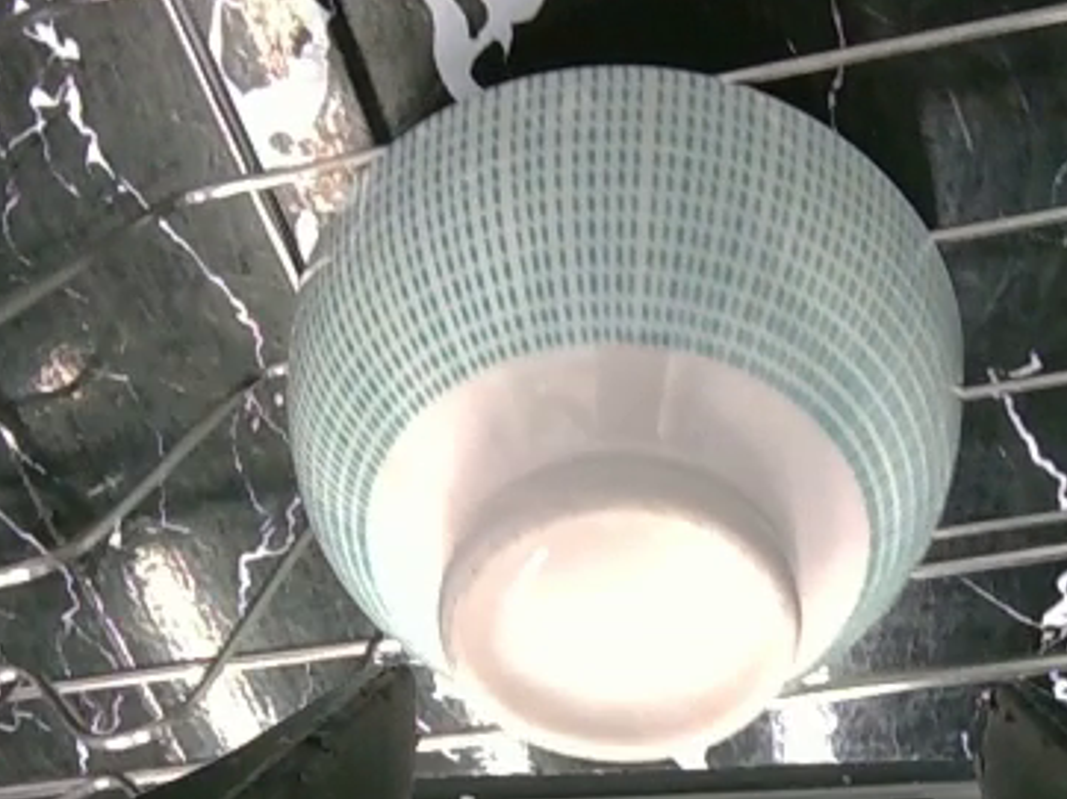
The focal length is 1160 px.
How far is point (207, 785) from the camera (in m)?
0.105
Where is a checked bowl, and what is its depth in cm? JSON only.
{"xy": [629, 402], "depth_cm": 14.5}
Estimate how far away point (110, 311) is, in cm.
22.1
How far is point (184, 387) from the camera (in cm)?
23.2
